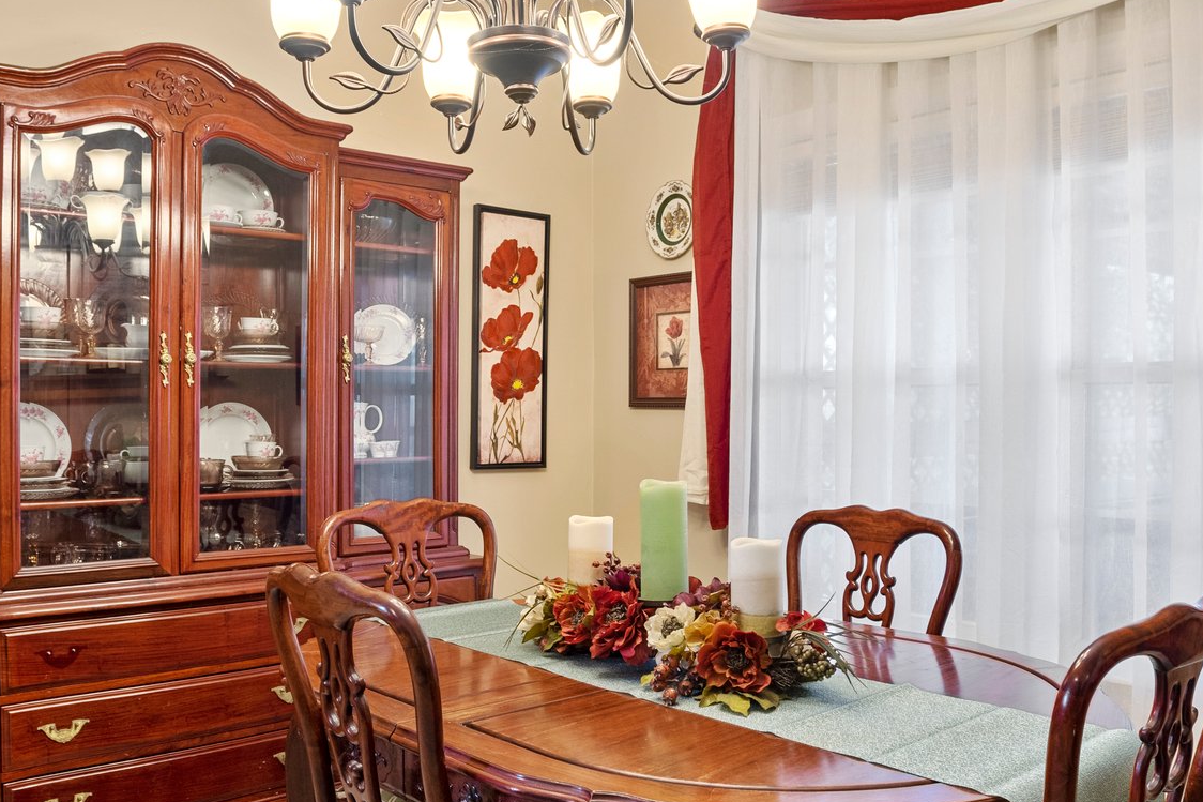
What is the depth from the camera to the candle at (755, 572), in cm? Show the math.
Opposite edges: (755, 537), (755, 616)
Physical size parallel to the image plane: about 12.9 cm
Apparent size = 616 - 537 = 79 px
Focal length: about 1030 px
Depth = focal length * physical size / apparent size = 1030 * 12.9 / 79 = 168.2 cm
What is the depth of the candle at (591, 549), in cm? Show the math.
Opposite edges: (590, 515), (590, 582)
Physical size parallel to the image plane: about 11.8 cm
Apparent size = 582 - 515 = 67 px
Depth = focal length * physical size / apparent size = 1030 * 11.8 / 67 = 181.4 cm
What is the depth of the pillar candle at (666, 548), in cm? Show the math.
Opposite edges: (661, 479), (661, 601)
Physical size parallel to the image plane: about 21.7 cm
Apparent size = 601 - 479 = 122 px
Depth = focal length * physical size / apparent size = 1030 * 21.7 / 122 = 183.2 cm
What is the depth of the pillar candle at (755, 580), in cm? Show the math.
Opposite edges: (755, 537), (755, 616)
Physical size parallel to the image plane: about 12.8 cm
Apparent size = 616 - 537 = 79 px
Depth = focal length * physical size / apparent size = 1030 * 12.8 / 79 = 166.9 cm
